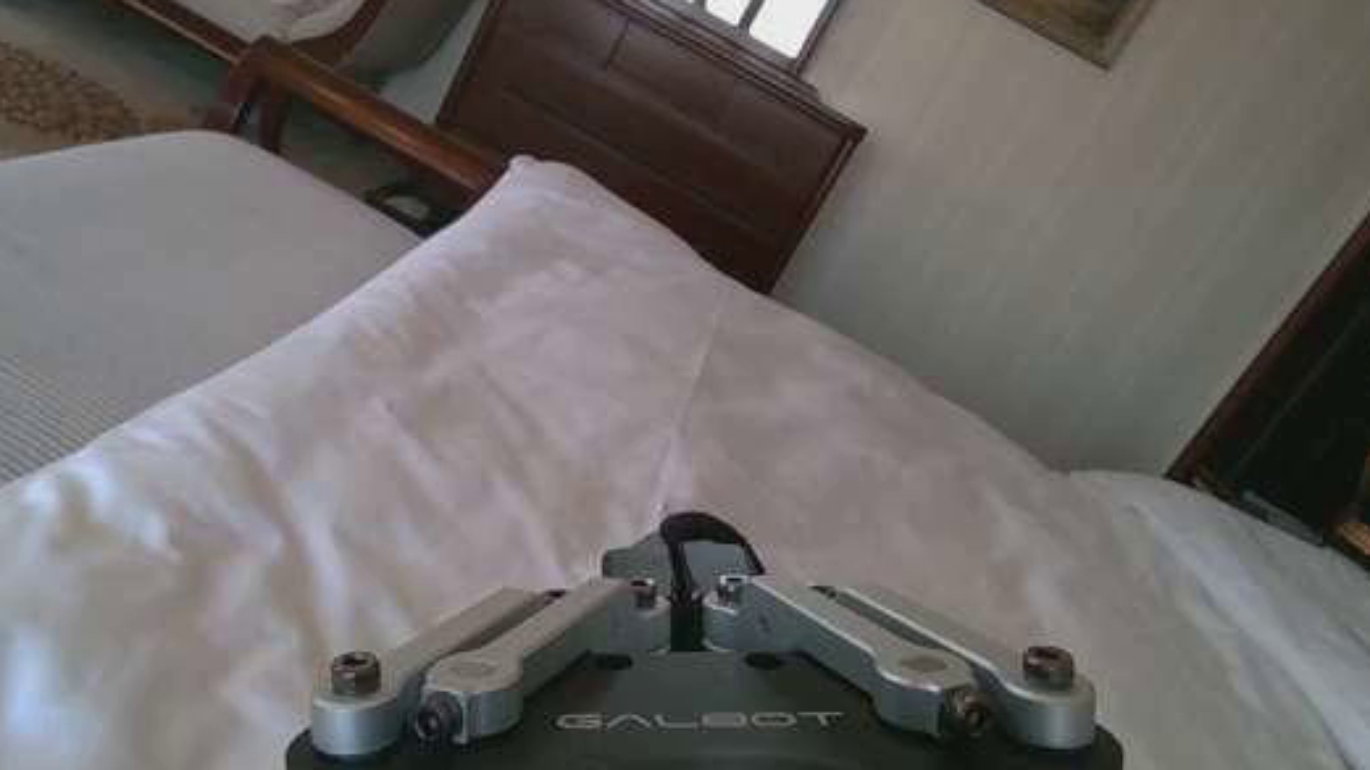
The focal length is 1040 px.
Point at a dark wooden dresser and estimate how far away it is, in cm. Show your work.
Location: (582, 74)
Opposite edges: (480, 28), (819, 202)
Size in pixels = sqrt((819 - 480)^2 + (202 - 28)^2) = 381 px
Physical size: about 109.3 cm
Distance from the camera = focal length * physical size / size in pixels = 1040 * 109.3 / 381 = 298.4 cm
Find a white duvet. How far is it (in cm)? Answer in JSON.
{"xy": [32, 721], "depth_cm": 35.5}
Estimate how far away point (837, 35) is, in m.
3.270
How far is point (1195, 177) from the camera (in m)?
3.230
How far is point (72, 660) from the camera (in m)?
0.384
